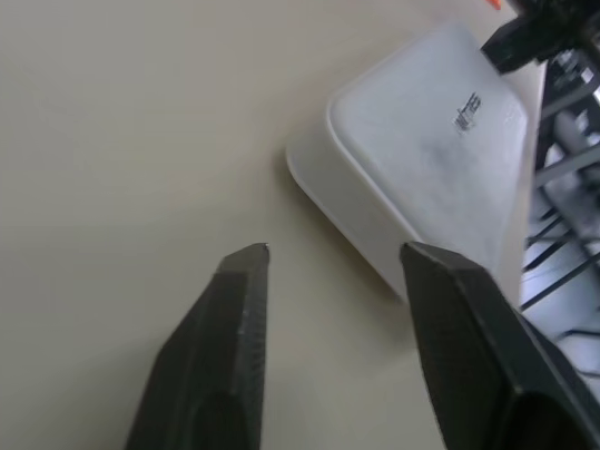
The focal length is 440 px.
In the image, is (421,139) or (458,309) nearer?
(458,309)

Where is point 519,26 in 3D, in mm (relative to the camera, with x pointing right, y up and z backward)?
(137, 124, -275)

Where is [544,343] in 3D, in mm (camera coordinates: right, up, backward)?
(35, -17, -63)

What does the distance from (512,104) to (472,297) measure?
22.1 cm

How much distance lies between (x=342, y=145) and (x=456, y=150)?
0.242 feet

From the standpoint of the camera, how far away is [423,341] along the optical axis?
0.086 meters

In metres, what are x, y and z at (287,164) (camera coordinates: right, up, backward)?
(-0.004, 0.020, -0.147)

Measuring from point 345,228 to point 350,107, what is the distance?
3.9 centimetres

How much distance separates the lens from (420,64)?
0.203 m

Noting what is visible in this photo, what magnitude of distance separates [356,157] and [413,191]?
0.025 meters

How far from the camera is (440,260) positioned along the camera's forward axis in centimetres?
8.2

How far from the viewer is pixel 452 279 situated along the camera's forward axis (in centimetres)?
7.4

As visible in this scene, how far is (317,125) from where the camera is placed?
0.139 metres

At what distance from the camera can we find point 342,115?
137mm

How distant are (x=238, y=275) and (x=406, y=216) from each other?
0.078 m

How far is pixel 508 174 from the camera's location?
0.684ft

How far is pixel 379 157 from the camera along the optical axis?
0.456 feet

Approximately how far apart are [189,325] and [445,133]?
0.153 metres

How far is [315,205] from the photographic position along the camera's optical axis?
0.523 feet
